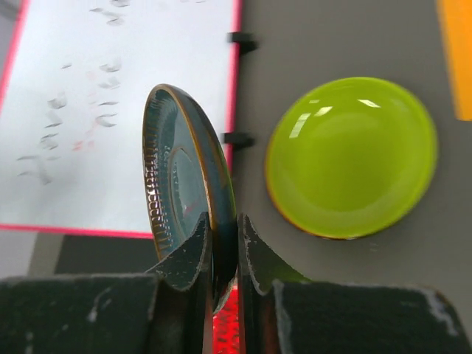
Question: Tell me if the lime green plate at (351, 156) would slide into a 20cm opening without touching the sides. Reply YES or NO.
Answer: YES.

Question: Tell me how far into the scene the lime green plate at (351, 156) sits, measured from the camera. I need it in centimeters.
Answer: Close to 27.6cm.

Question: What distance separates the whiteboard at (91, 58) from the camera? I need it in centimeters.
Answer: Depth: 37.9cm.

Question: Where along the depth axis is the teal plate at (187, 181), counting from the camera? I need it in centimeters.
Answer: 19.5cm.

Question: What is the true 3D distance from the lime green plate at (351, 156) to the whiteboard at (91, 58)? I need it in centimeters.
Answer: About 34.8cm apart.

